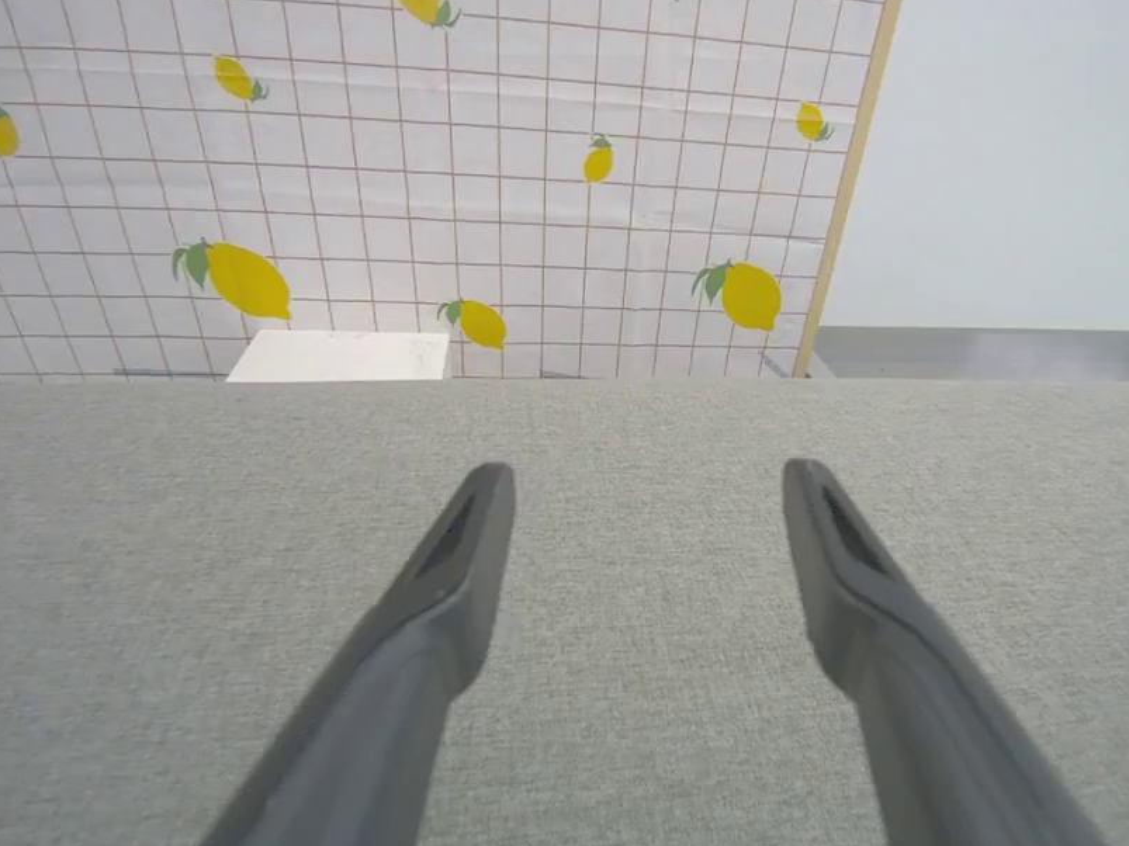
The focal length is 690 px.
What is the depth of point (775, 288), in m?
0.862
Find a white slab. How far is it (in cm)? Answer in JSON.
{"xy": [288, 354], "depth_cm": 77.5}
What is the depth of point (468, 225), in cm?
76.9
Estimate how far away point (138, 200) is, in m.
0.707
